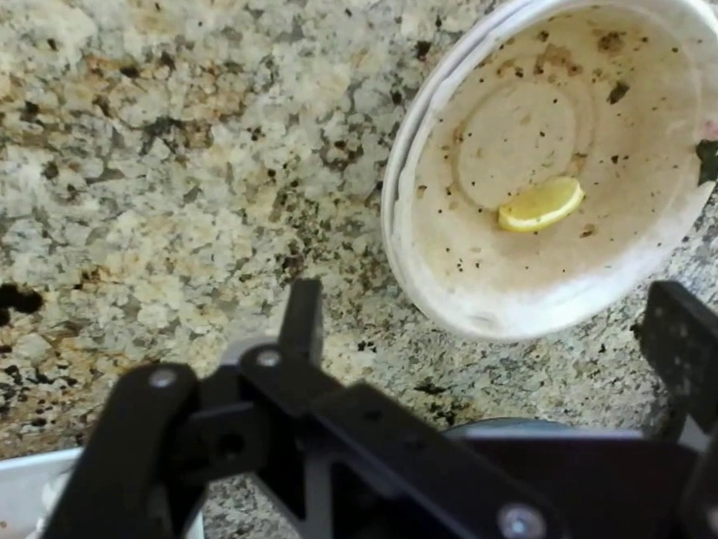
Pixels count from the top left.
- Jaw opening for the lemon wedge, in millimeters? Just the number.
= 27
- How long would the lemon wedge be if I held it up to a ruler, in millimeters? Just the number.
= 57
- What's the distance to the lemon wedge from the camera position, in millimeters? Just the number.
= 375
